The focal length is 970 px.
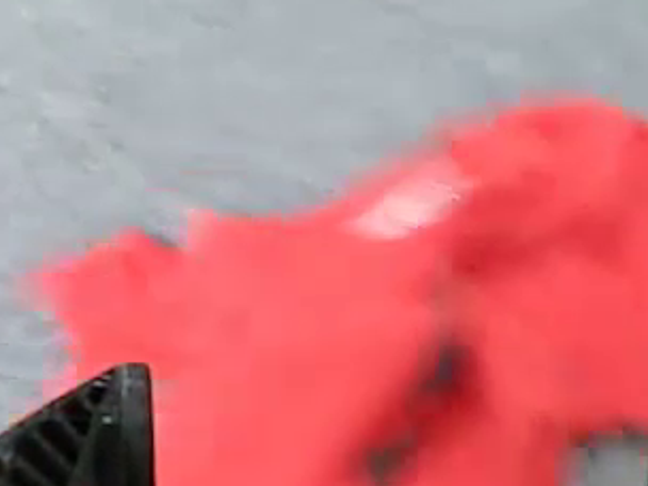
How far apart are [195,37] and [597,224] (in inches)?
7.16

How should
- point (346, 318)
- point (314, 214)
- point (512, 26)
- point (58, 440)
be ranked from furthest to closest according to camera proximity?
point (512, 26), point (314, 214), point (346, 318), point (58, 440)

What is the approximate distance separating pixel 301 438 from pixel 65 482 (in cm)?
21.7

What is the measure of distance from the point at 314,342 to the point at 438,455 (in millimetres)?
57

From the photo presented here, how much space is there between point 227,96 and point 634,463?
21.0 cm

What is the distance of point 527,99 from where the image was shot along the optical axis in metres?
0.425

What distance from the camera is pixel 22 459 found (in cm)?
10.8

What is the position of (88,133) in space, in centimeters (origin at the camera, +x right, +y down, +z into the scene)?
(-9.6, -4.5, 38.7)

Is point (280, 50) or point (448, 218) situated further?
point (280, 50)

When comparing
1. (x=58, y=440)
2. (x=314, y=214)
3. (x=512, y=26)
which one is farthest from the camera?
(x=512, y=26)

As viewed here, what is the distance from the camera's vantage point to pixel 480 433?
345 millimetres

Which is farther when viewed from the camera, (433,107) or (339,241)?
(433,107)

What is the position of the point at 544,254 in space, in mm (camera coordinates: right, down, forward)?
(85, 4, 394)

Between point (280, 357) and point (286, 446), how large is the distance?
31mm

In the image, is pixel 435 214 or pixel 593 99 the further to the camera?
pixel 593 99

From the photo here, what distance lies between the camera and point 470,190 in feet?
1.222

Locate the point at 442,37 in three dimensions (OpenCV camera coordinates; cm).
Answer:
(5.1, -9.0, 43.4)

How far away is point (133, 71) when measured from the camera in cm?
40.2

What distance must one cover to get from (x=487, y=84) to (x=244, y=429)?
0.628ft

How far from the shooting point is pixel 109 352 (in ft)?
1.127

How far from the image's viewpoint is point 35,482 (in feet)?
0.338

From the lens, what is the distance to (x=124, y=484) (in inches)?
4.68

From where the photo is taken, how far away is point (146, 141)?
0.390 m
